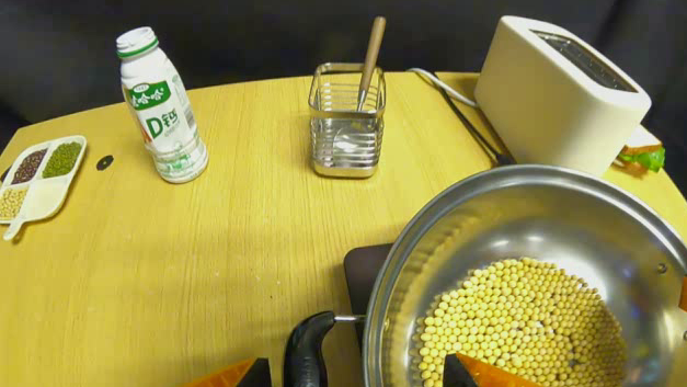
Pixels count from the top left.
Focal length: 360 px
Query: Relative to the point at (466, 228), how far back does the point at (420, 46) sit?
Result: The additional distance from the camera to the point at (420, 46), beyond the point at (466, 228), is 36.7cm.
Query: What's nearer the camera in this picture, the point at (410, 60) or the point at (439, 135)?
Result: From the camera's viewpoint, the closer of the point at (410, 60) and the point at (439, 135) is the point at (439, 135).
Query: Taking 10cm as the threshold, is the point at (449, 241) beyond it from the camera?
Result: yes
Query: Is the point at (517, 326) less than 10cm away from where the picture was taken?
Result: no
Query: The point at (137, 203) is less than 76cm from camera, true?
Result: yes
Query: Estimate how far the point at (420, 46) lies from the point at (410, 60) in the physical scene.
Result: The real-world distance between the point at (410, 60) and the point at (420, 46) is approximately 3.9cm.
